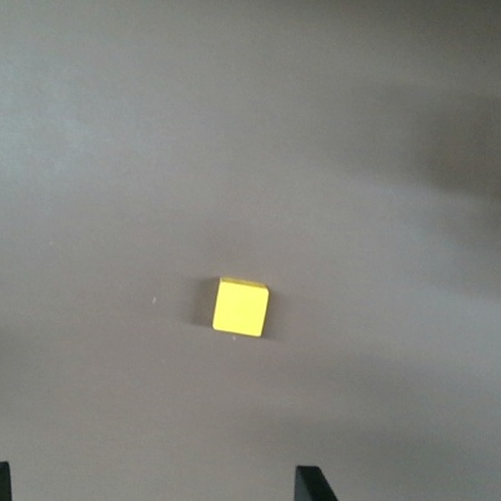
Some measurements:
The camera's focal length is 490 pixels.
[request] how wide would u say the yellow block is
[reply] 49mm
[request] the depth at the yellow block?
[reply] 487mm
